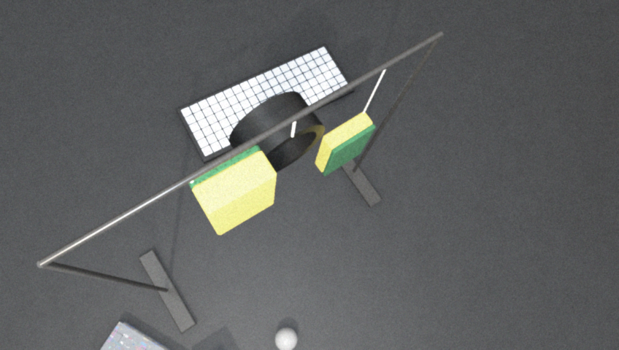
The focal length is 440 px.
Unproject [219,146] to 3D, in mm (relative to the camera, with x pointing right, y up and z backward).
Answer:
(-180, 56, -874)

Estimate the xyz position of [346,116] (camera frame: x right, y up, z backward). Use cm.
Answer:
(7.9, 12.6, -94.0)

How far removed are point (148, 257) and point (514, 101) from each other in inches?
33.33

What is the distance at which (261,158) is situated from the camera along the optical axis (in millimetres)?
401

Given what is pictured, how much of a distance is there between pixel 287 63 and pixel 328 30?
0.137 m

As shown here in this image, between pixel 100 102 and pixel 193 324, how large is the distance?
0.486 m

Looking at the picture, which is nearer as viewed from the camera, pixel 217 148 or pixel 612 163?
pixel 217 148

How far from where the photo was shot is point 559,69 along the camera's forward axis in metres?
1.029

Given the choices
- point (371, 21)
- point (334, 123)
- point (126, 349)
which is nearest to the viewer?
point (126, 349)

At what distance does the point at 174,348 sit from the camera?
0.772 meters

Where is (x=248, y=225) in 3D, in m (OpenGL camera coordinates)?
(-0.118, -0.099, -0.849)

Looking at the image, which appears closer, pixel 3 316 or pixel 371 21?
pixel 3 316

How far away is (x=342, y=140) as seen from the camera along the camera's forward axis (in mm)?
526

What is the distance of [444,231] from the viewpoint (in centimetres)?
88.4

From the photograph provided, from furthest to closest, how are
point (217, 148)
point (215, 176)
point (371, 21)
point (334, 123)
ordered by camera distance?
point (371, 21) → point (334, 123) → point (217, 148) → point (215, 176)

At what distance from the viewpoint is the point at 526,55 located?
1032 mm

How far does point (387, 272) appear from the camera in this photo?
848 millimetres

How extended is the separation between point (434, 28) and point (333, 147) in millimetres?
653

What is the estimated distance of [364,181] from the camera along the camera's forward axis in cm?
88.7

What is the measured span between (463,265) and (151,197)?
0.682 metres

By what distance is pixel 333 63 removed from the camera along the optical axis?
956 mm

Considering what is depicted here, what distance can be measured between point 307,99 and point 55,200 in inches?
20.87

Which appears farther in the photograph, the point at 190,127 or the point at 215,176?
the point at 190,127
